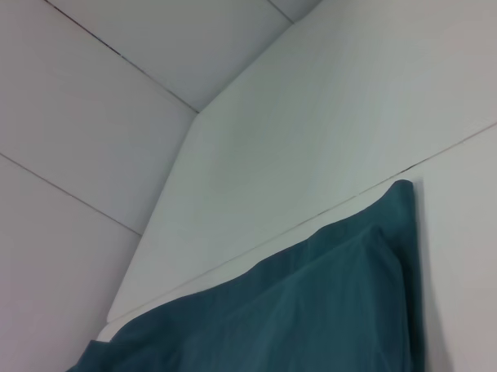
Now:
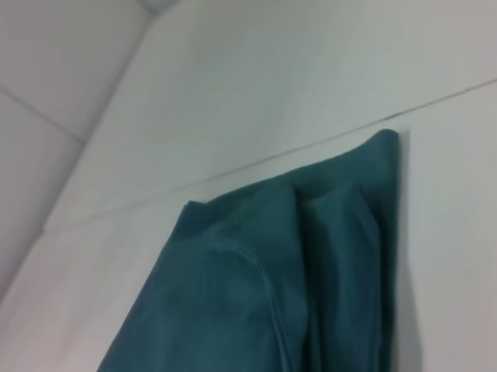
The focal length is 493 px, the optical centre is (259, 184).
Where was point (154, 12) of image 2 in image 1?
[196, 113]
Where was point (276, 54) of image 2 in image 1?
[303, 132]
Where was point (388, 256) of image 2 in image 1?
[413, 290]
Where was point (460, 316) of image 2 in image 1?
[480, 332]
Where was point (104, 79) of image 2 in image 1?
[156, 176]
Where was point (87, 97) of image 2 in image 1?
[141, 193]
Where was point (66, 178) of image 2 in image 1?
[125, 269]
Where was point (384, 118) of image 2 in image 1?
[401, 171]
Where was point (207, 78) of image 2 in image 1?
[245, 162]
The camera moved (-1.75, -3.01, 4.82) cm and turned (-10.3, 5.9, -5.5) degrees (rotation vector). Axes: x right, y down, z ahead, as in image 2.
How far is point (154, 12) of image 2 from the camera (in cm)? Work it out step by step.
Same point in image 1: (196, 113)
Lens distortion: small
Without the rotation = (196, 113) rotated by (10.3, -5.9, 5.5) degrees = (151, 8)
Disparity in y = 8 − 12 = -4 px, too small to triangulate
Depth ≈ 123.0 cm
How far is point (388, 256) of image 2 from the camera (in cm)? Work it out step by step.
Same point in image 1: (413, 290)
Lens distortion: small
Without the rotation = (413, 290) rotated by (10.3, -5.9, 5.5) degrees = (350, 209)
Disparity in y = 209 − 256 = -47 px
Pixels from centre = 209 − 184 = 25 px
Depth = (focal length × move down − pixels from centre × move ahead) ÷ disparity = (493 × (-3.01) − 25 × 4.82) ÷ (-47) = (-1483.93 − 120.5) ÷ (-47) = -1604.43 ÷ (-47) = 34.1 cm
